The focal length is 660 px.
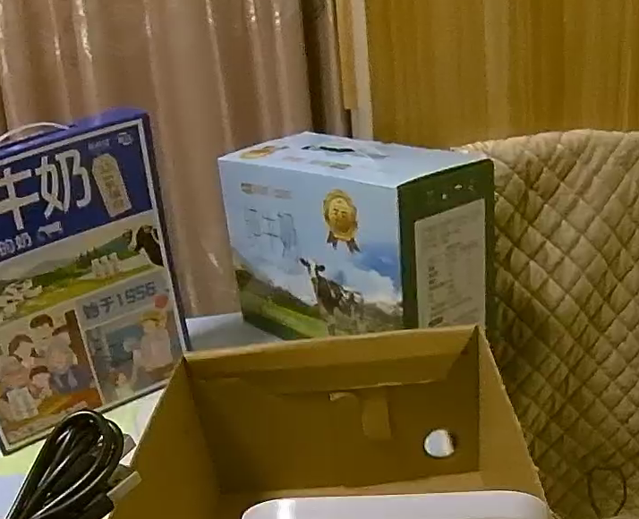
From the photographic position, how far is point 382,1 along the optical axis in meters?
0.705

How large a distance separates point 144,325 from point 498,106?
17.82 inches

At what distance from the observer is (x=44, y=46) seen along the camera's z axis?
1.530 m

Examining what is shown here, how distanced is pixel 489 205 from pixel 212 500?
35.9cm

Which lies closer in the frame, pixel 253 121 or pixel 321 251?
pixel 321 251

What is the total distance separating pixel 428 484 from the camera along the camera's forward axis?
1.606 feet

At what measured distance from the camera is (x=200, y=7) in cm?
147.3

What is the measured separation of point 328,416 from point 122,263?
0.271 meters

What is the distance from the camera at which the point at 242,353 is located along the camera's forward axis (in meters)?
0.462

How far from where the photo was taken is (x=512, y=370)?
753 mm

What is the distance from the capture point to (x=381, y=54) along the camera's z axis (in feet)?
2.381

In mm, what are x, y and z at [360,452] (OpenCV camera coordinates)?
(30, 143, 486)

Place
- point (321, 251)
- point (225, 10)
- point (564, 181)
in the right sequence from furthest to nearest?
point (225, 10) > point (564, 181) > point (321, 251)

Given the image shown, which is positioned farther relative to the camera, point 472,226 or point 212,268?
point 212,268

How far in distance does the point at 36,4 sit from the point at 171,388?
1427mm

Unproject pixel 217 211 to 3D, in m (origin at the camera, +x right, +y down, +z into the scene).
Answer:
(-0.241, -0.119, 1.598)

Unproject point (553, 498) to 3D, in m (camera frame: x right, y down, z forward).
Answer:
(0.304, 0.304, 0.794)

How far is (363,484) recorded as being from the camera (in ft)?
1.628

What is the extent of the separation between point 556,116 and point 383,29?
0.725 ft

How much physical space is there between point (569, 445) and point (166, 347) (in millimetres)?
505

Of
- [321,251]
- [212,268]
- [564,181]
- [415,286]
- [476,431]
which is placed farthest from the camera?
[212,268]

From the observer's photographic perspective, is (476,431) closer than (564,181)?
Yes

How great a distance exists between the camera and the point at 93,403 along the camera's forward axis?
64.3cm
